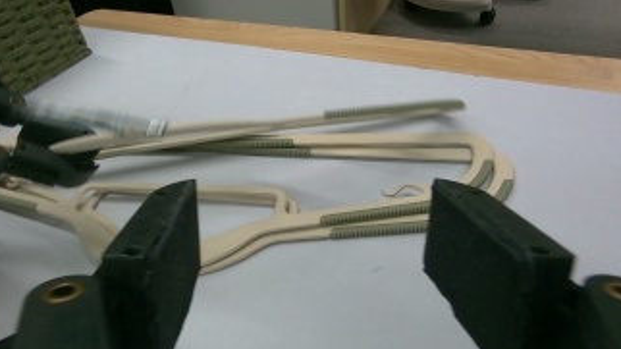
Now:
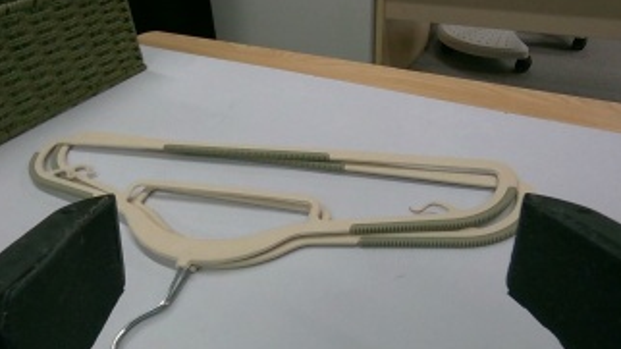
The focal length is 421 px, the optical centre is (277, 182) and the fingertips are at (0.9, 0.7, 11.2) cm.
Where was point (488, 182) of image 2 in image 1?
[464, 156]
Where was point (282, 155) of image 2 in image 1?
[243, 144]
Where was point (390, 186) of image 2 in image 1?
[361, 168]
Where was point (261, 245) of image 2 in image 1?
[227, 247]
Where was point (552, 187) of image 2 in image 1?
[530, 155]
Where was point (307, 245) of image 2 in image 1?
[276, 243]
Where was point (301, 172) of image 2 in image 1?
[266, 160]
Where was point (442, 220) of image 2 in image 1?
[416, 203]
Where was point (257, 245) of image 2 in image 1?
[223, 248]
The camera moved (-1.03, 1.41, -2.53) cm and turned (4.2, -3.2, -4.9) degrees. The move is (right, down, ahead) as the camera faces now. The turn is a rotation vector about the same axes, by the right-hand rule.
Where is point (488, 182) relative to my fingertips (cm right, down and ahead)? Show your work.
Same point in image 1: (464, 156)
Lens distortion: small
Without the rotation = (464, 156) rotated by (-4.2, 3.2, 4.9) degrees = (493, 204)
Parallax in y = 204 - 182 = 22 px
Pixels from centre = 204 - 182 = 22 px
Depth = (focal length * move down - pixels from centre * move ahead) / parallax = (421 * 1.41 - 22 * (-2.53)) / 22 = (593.61 - (-55.66)) / 22 = 649.27 / 22 = 29.5 cm
Right of the camera = (x - centre x) * depth / focal length = (488 - 277) * 29.5 / 421 = 14.8 cm
Down from the camera = (y - centre y) * depth / focal length = (182 - 182) * 29.5 / 421 = 0.0 cm
Offset = (right, down, depth) - fingertips = (14.8, 0.0, 29.5) - (0.9, 0.7, 11.2) = (13.9, -0.7, 18.3) cm
Between the fingers? no
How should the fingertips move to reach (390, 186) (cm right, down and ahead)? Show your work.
Same point in image 1: (361, 168)
Lens distortion: small
Without the rotation = (361, 168) rotated by (-4.2, 3.2, 4.9) degrees = (385, 207)
Parallax in y = 207 - 186 = 21 px
Pixels from centre = 207 - 182 = 25 px
Depth = (focal length * move down - pixels from centre * move ahead) / parallax = (421 * 1.41 - 25 * (-2.53)) / 21 = (593.61 - (-63.25)) / 21 = 656.86 / 21 = 31.3 cm
Right of the camera = (x - centre x) * depth / focal length = (390 - 277) * 31.3 / 421 = 8.4 cm
Down from the camera = (y - centre y) * depth / focal length = (186 - 182) * 31.3 / 421 = 0.3 cm
Offset = (right, down, depth) - fingertips = (8.4, 0.3, 31.3) - (0.9, 0.7, 11.2) = (7.5, -0.4, 20.1) cm
Between the fingers? no
